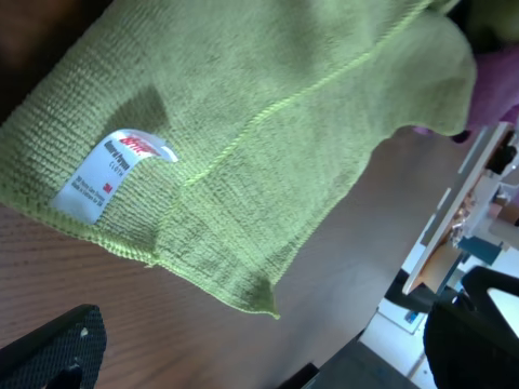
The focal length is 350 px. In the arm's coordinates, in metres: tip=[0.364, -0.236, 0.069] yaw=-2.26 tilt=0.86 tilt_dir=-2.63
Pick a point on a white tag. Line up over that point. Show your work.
White tag: at (129, 145)
Going straight down, the gripper lands at: (130, 210)
Gap right in the image ≈ 0.004 m
Gap up in the image ≈ 0.028 m
Image right, in the arm's axes = (cos(yaw), sin(yaw)) = (cos(-2.26), sin(-2.26)) = (-0.636, -0.772)
Image up, in the arm's axes = (-sin(yaw), cos(yaw)) = (0.772, -0.636)
Move = gap right × image right + gap up × image up = 0.004 × (-0.636, -0.772) + 0.028 × (0.772, -0.636) = (0.019, -0.021) m
Target = tip + move = (0.364, -0.236) + (0.019, -0.021) = (0.383, -0.257) m
Length of the move = √(0.019² + (-0.021)²) = 0.028 m
Lined up already (within 0.02 m)? 0.028 ≥ 0.02, so no
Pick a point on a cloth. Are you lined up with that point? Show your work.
Cloth: at (273, 84)
Going straight down, the gripper lands at: (130, 210)
Gap right in the image ≈ 0.072 m
Gap up in the image ≈ 0.024 m
Image right, in the arm's axes = (cos(yaw), sin(yaw)) = (cos(-2.26), sin(-2.26)) = (-0.636, -0.772)
Image up, in the arm's axes = (-sin(yaw), cos(yaw)) = (0.772, -0.636)
Move = gap right × image right + gap up × image up = 0.072 × (-0.636, -0.772) + 0.024 × (0.772, -0.636) = (-0.027, -0.071) m
Target = tip + move = (0.364, -0.236) + (-0.027, -0.071) = (0.337, -0.307) m
Length of the move = √((-0.027)² + (-0.071)²) = 0.076 m
Lined up (within 0.02 m)? 0.076 ≥ 0.02, so no
